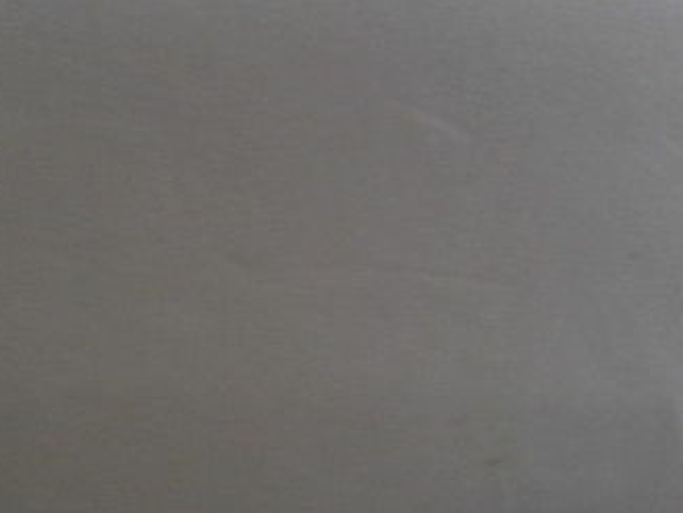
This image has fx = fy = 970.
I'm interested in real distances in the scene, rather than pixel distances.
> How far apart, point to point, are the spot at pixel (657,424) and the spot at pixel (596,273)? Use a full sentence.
A string stretched from the spot at pixel (657,424) to the spot at pixel (596,273) would measure 0.029 m.
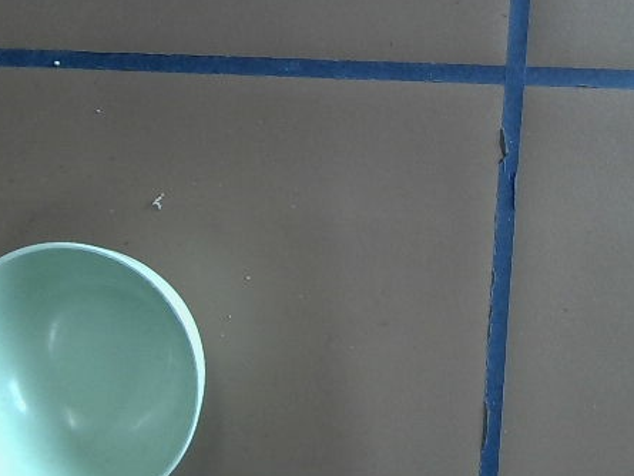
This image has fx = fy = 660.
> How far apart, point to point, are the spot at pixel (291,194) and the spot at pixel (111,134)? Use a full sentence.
A string stretched from the spot at pixel (291,194) to the spot at pixel (111,134) would measure 0.106 m.
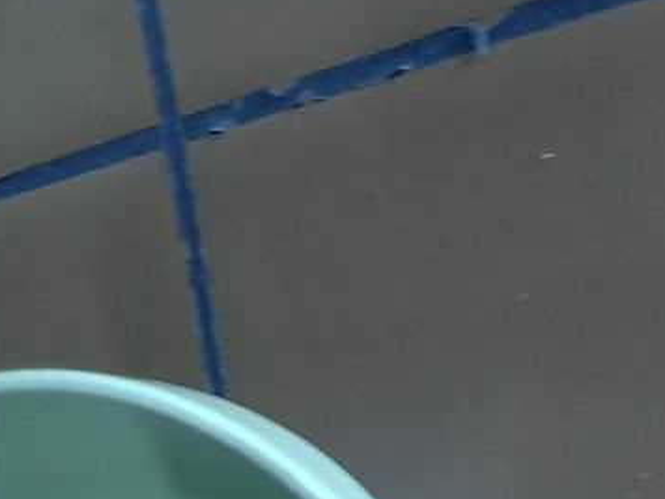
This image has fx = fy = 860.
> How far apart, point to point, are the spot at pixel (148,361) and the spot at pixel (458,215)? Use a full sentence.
A string stretched from the spot at pixel (148,361) to the spot at pixel (458,215) would measure 0.143 m.
